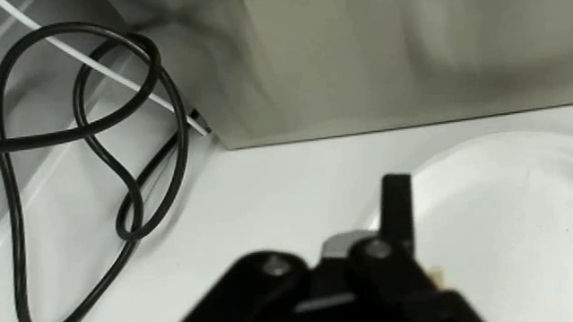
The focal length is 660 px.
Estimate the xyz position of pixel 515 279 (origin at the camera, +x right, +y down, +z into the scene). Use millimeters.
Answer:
(155, 81, 431)

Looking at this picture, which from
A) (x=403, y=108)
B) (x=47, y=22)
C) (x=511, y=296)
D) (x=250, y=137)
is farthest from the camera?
(x=250, y=137)

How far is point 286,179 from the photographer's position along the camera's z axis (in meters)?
0.62

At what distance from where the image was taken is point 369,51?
531 millimetres

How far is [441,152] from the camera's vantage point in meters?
0.54

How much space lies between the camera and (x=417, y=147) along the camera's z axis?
1.845ft

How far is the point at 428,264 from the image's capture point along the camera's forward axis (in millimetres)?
475

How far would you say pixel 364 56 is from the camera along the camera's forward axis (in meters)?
0.54

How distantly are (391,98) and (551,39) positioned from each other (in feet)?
0.49

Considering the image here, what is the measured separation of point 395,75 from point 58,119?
1.004 ft

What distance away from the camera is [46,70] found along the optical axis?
2.019 feet

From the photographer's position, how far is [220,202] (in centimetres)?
64.9

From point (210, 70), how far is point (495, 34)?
0.26 meters

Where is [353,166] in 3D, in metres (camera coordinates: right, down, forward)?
(0.061, 0.005, 0.589)

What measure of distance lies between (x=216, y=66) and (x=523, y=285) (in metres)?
0.33

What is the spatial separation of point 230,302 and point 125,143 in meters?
0.57

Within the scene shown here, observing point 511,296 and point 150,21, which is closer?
point 511,296

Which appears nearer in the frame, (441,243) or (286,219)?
(441,243)

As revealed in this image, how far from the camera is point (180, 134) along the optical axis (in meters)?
0.59

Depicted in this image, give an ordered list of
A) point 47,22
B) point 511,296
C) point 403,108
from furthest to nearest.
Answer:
point 47,22 → point 403,108 → point 511,296

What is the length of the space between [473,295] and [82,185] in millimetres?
378

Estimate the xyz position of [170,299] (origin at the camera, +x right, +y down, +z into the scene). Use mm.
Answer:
(-96, 117, 583)

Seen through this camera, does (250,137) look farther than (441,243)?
Yes
